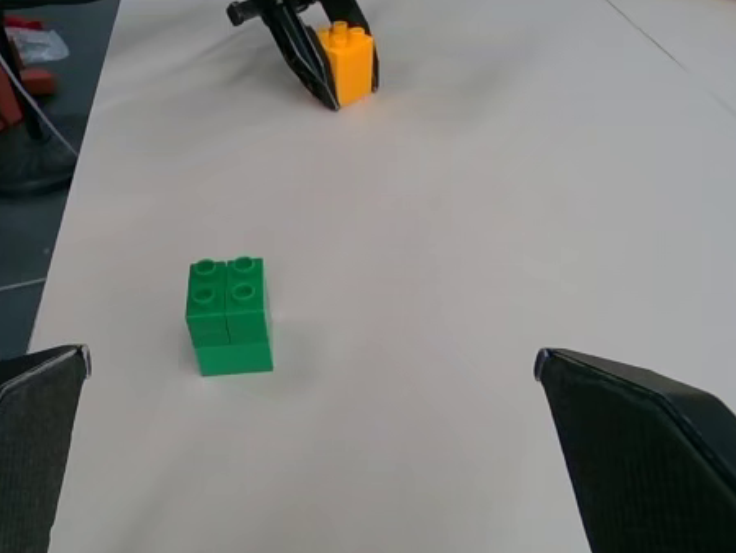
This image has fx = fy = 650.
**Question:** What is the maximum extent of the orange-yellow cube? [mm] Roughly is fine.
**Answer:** 47 mm

